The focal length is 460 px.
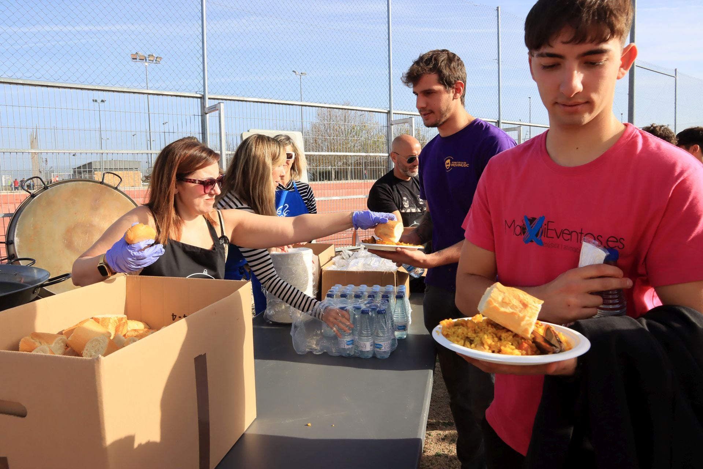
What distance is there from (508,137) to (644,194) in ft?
5.16

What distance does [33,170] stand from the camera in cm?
440

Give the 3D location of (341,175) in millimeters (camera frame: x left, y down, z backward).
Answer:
(159, -961, -7453)

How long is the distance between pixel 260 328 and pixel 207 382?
135cm

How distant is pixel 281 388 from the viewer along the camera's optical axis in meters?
1.80

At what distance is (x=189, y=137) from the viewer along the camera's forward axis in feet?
7.68

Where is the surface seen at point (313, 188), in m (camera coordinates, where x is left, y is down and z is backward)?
(0.58, -0.70, -6.99)

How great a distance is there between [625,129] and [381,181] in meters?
4.19

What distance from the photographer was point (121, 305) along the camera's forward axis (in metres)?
1.70

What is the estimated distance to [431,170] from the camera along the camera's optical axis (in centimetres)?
277

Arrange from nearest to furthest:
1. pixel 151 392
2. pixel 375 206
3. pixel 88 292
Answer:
pixel 151 392
pixel 88 292
pixel 375 206

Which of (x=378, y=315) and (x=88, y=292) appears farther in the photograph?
(x=378, y=315)

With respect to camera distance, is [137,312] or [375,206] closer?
[137,312]

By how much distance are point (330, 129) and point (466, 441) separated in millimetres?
5394

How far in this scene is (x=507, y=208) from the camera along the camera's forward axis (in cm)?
137

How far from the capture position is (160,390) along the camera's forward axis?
1.04 metres

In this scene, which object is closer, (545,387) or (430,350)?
(545,387)

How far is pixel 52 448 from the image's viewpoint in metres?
0.92

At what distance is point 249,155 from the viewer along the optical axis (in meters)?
3.36

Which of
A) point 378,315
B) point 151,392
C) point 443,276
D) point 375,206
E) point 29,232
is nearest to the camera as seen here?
point 151,392

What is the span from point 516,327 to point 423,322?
1691 millimetres

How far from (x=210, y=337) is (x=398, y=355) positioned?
3.74 ft

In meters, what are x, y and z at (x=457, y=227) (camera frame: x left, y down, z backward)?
(-0.61, -0.04, -2.63)
